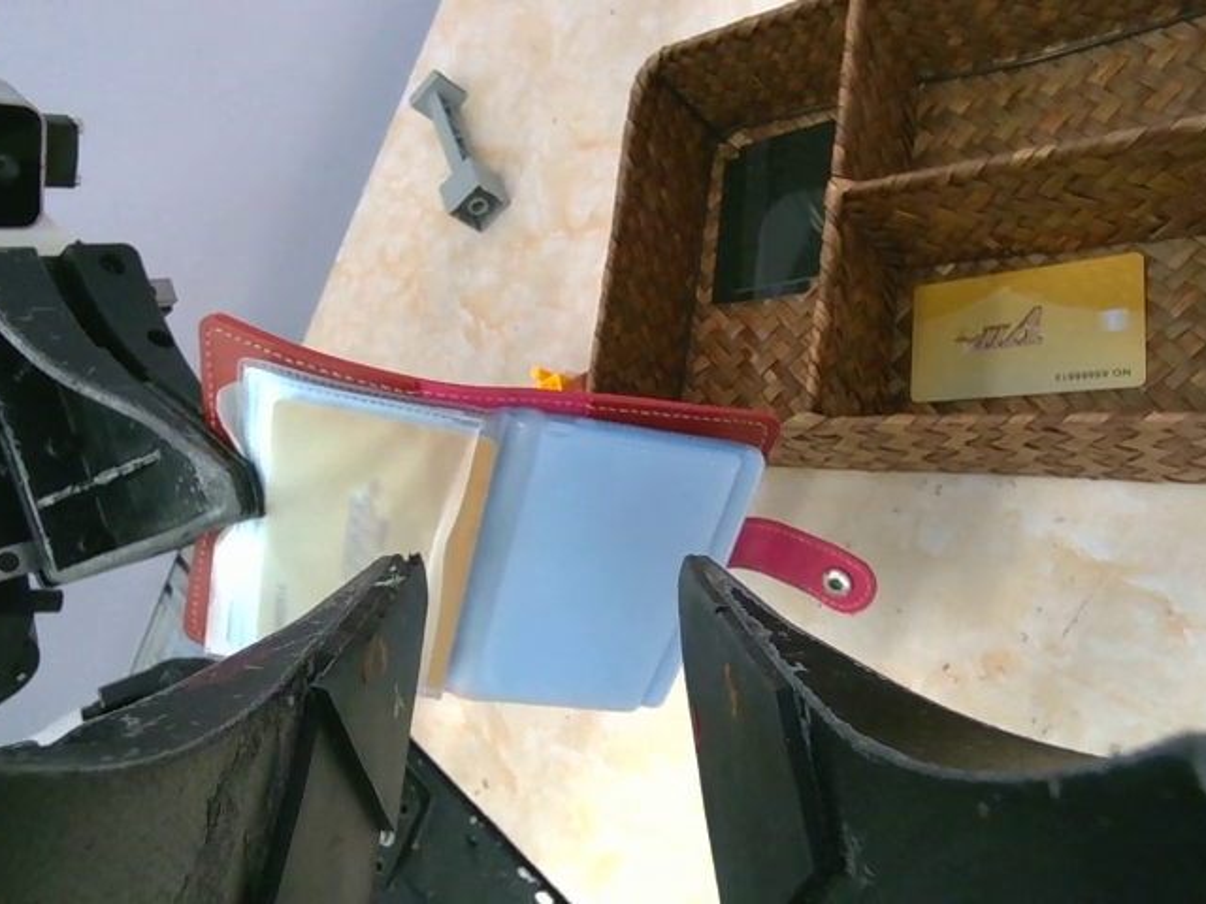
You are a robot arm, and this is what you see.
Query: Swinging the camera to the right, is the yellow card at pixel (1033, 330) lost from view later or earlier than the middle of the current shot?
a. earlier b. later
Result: b. later
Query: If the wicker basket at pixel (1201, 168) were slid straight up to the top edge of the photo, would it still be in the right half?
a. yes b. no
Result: a. yes
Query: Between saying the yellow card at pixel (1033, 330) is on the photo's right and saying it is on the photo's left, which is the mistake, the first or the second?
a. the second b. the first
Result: a. the second
